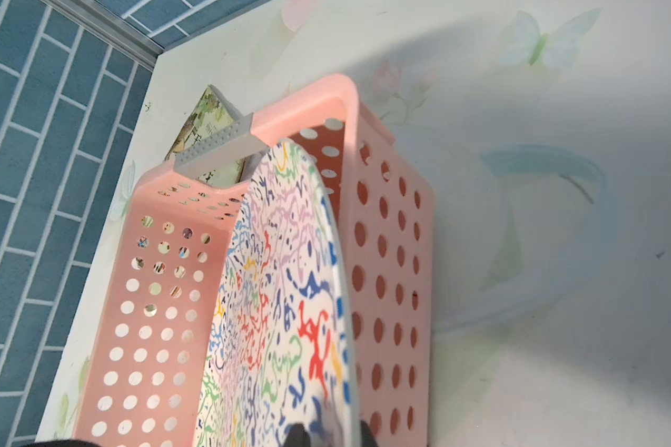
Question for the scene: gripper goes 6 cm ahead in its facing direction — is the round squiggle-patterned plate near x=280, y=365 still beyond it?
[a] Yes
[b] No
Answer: [b]
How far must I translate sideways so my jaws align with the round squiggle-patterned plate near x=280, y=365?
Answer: left: 1.4 cm
